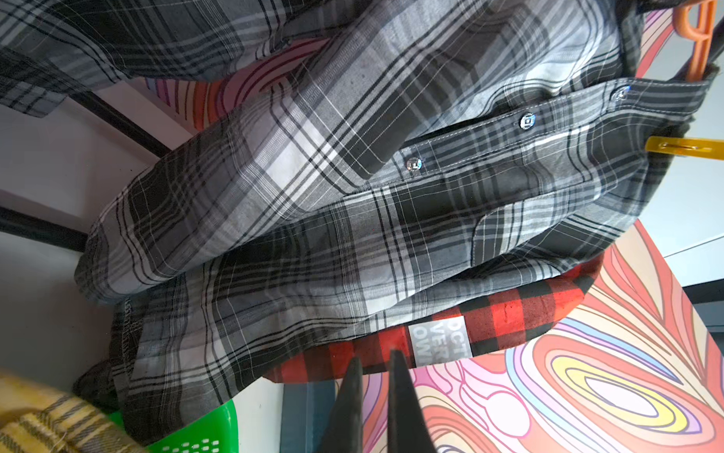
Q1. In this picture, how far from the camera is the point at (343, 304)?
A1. 221mm

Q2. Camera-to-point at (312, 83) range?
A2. 154mm

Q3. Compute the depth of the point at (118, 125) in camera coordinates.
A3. 341mm

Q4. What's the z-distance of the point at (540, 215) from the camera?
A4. 218mm

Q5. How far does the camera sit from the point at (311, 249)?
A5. 248mm

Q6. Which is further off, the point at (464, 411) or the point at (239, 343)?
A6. the point at (464, 411)

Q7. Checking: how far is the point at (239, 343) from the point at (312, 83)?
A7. 206mm

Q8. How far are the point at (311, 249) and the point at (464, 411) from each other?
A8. 634mm

